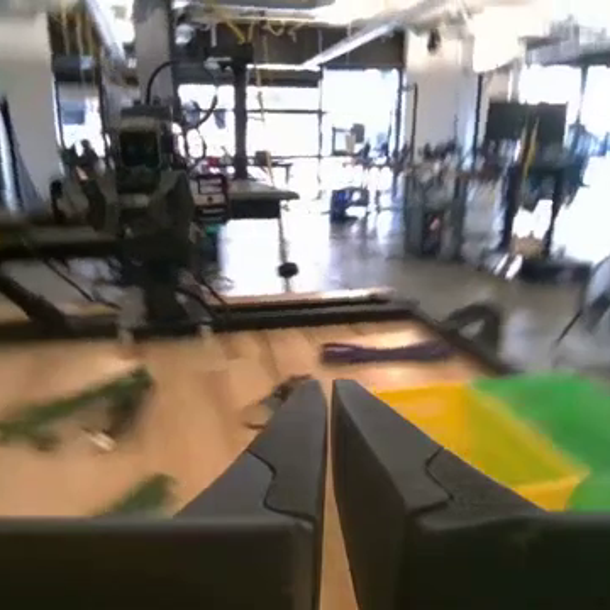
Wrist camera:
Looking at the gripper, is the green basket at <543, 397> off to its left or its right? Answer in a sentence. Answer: Compared with the jaws, the green basket at <543, 397> is off to the right.
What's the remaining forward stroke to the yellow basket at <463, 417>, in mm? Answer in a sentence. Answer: Moving straight along its axis, the tool tip reaches the level of the yellow basket at <463, 417> after 300 mm.
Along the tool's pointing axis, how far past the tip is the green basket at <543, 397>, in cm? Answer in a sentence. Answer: Moving straight along its axis, the tool tip reaches the level of the green basket at <543, 397> after 33.2 cm.
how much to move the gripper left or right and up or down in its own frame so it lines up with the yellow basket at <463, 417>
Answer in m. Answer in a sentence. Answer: To center the yellow basket at <463, 417> on the tool axis, the gripper moves 0.144 m to the right and 0.190 m down.
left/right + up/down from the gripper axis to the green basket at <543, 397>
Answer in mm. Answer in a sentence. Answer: In the gripper's frame, pointing the fingers straight at the green basket at <543, 397> calls for a shift of 225 mm to the right and 189 mm down.
